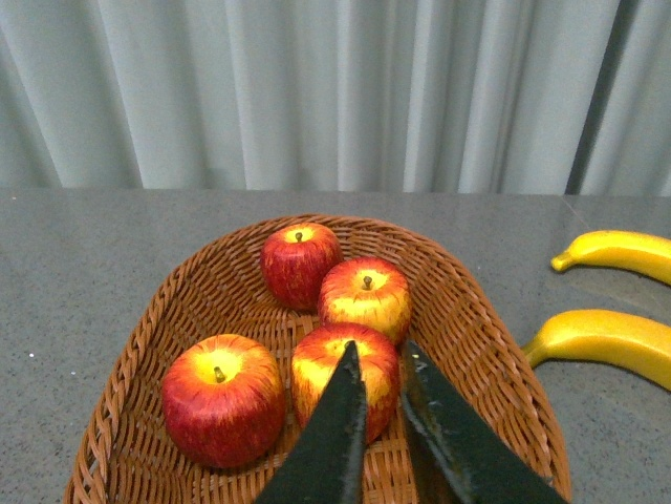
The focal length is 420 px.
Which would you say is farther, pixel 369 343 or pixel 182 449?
pixel 369 343

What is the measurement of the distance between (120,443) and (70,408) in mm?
120

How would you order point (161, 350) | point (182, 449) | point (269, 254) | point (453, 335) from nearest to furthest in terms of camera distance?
point (182, 449) < point (161, 350) < point (453, 335) < point (269, 254)

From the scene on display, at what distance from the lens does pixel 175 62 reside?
0.577 meters

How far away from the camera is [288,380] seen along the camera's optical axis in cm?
29.8

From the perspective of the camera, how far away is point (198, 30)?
57.7cm

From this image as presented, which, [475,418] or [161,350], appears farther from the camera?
[161,350]

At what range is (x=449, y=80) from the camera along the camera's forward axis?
1.907 feet

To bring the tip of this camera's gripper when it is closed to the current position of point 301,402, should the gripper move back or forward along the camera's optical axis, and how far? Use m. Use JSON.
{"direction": "forward", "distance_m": 0.142}

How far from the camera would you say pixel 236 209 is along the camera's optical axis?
586 mm

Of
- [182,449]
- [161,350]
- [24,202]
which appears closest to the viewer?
[182,449]

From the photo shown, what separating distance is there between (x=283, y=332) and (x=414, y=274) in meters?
0.122

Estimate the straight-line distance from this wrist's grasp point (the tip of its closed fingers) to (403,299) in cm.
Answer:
19.8

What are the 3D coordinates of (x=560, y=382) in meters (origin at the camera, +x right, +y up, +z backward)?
(0.171, -0.094, -0.316)

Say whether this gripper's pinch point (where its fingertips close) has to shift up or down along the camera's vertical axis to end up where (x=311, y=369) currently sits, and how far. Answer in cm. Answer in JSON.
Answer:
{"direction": "down", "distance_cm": 4.1}

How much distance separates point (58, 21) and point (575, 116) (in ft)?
2.335

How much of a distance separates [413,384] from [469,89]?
591 mm

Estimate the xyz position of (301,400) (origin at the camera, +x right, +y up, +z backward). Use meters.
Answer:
(-0.020, -0.082, -0.243)

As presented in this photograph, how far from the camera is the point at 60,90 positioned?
590mm

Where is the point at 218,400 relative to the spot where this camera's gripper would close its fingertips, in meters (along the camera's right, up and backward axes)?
(-0.069, -0.051, -0.112)

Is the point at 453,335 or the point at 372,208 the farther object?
the point at 372,208

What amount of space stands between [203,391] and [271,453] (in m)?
0.067

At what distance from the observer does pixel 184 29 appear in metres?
0.574

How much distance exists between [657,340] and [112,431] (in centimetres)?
36.4

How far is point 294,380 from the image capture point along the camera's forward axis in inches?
9.72

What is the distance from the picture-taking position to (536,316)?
1.255 feet

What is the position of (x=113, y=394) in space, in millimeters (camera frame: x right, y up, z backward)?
(-122, -74, -228)
